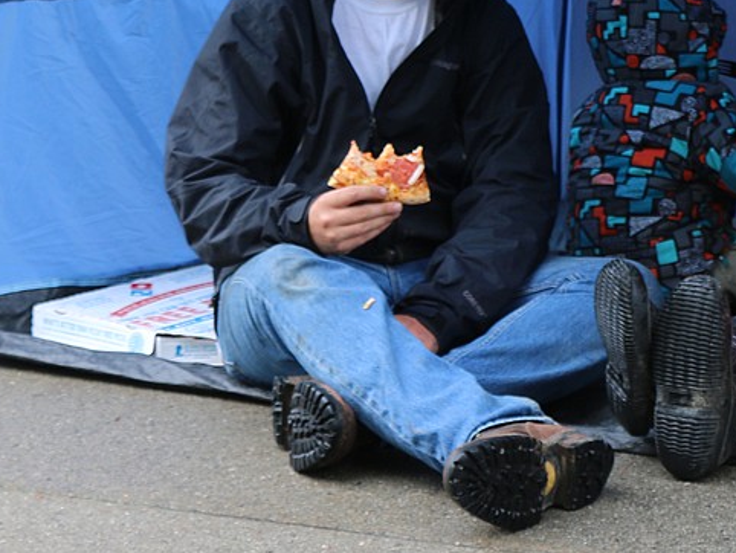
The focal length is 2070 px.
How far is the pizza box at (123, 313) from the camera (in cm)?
428.5
